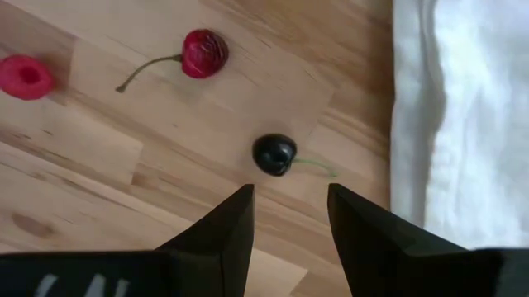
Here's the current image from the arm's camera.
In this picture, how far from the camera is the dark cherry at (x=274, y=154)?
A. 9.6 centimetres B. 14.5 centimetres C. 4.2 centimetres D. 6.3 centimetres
B
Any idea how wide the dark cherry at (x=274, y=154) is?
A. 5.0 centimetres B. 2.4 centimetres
B
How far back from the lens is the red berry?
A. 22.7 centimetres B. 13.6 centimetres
B
